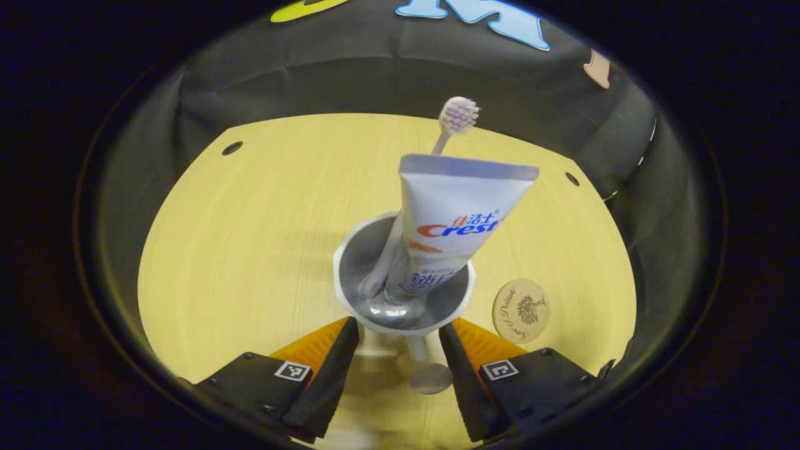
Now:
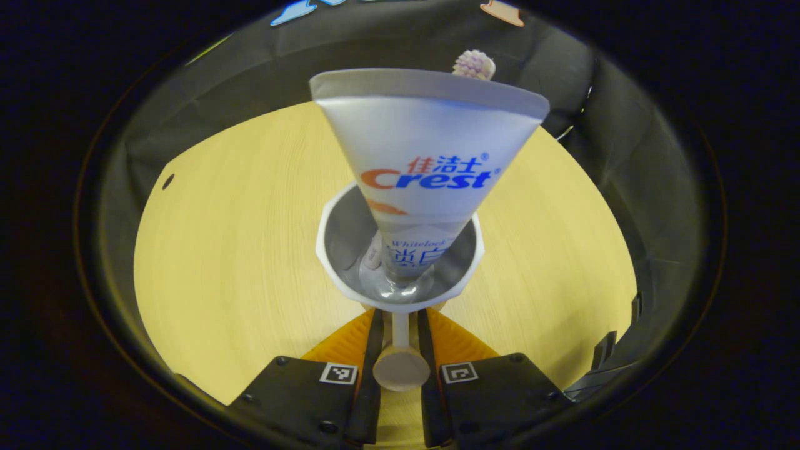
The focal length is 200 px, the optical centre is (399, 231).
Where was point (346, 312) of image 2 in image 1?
hidden
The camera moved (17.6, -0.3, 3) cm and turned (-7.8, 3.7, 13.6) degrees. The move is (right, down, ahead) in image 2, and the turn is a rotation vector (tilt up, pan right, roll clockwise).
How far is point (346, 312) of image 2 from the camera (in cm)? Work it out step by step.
In image 1: hidden, so can't triangulate
Depth by eye ≈ 17.8 cm
